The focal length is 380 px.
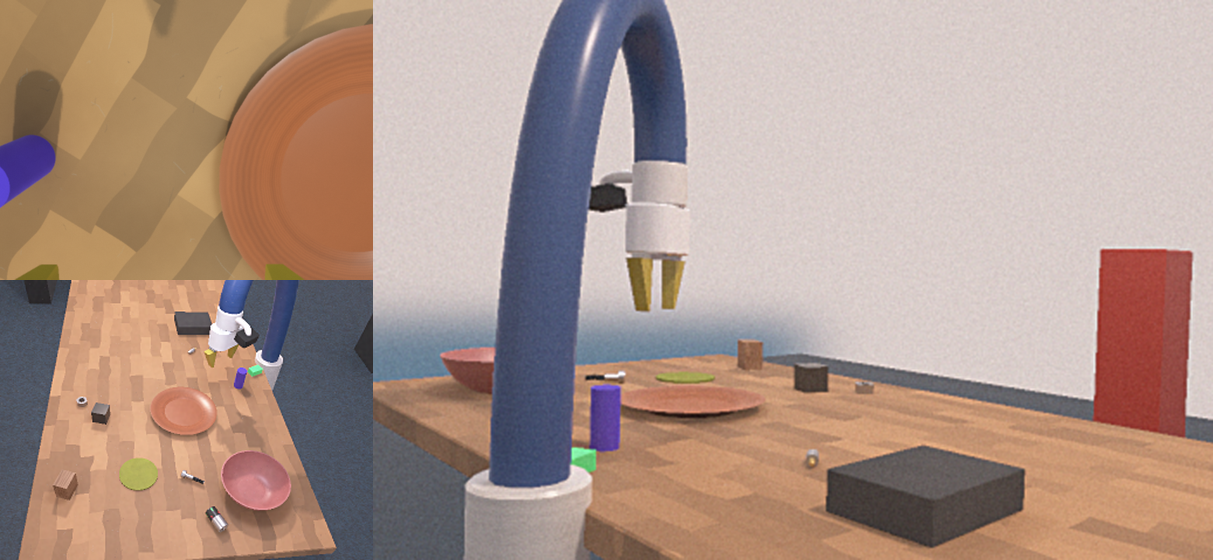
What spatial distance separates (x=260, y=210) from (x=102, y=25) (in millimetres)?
149

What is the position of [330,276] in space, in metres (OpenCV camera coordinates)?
(0.093, 0.088, 0.245)

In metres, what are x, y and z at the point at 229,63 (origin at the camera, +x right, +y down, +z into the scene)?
(0.026, -0.047, 0.231)

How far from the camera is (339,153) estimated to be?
235 millimetres

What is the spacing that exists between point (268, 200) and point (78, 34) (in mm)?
155

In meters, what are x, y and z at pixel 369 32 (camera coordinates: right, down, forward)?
(0.103, -0.060, 0.211)

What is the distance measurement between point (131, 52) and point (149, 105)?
3.4 cm

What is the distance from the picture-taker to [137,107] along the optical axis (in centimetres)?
23.9

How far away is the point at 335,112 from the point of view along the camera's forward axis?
0.756 ft

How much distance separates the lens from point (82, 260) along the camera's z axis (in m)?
0.261

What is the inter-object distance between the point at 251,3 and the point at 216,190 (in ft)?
0.386

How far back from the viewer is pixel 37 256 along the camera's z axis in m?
0.262

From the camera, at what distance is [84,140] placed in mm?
245

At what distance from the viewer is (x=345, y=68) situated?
0.219 metres

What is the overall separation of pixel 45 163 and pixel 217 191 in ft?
0.355

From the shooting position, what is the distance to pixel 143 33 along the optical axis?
0.230 m

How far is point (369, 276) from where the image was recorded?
244 millimetres
